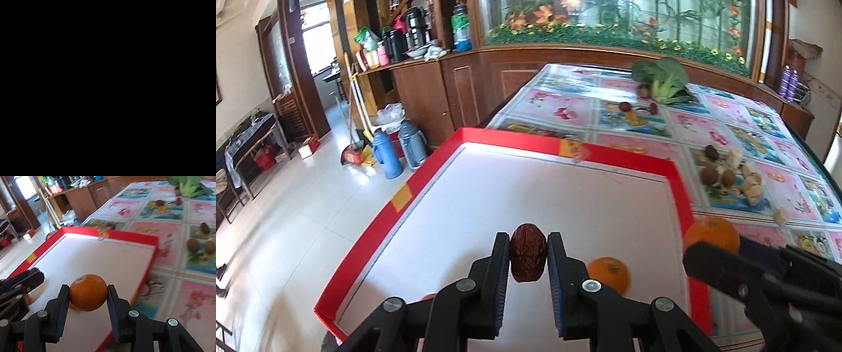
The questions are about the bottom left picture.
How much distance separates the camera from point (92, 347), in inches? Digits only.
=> 5.5
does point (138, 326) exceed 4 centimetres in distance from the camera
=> Yes
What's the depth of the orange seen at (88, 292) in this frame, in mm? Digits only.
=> 103
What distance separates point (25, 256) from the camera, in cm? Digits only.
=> 214.7
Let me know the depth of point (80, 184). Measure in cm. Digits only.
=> 131.2
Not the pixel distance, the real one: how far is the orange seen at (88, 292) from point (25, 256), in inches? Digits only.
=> 100.2
